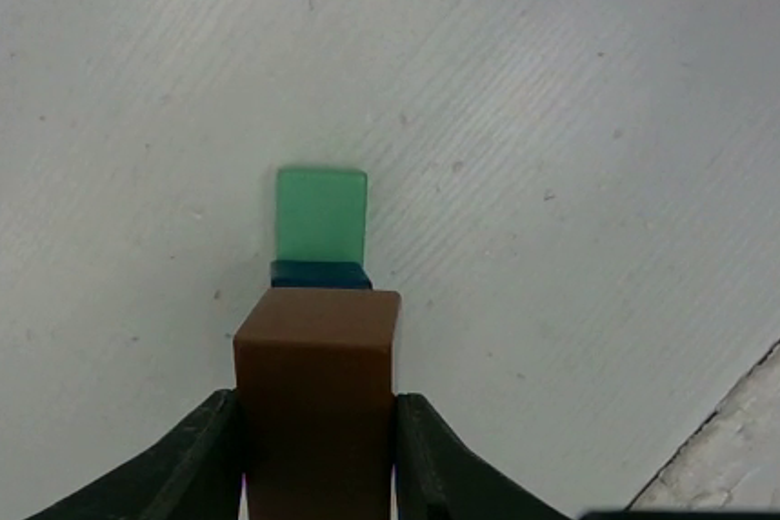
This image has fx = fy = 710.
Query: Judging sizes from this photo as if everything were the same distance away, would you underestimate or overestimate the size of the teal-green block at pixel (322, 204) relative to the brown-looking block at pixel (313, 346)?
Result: underestimate
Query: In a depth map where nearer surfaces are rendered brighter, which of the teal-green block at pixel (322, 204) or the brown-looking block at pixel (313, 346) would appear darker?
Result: the teal-green block
